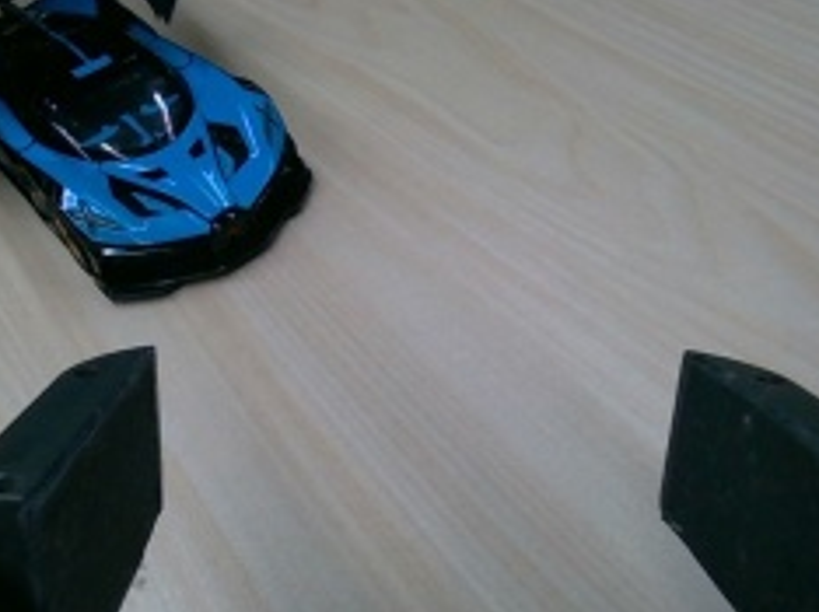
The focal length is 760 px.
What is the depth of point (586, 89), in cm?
23.2
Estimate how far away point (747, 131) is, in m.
0.210
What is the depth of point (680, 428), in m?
0.096
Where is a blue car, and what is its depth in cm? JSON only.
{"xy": [141, 141], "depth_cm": 20.5}
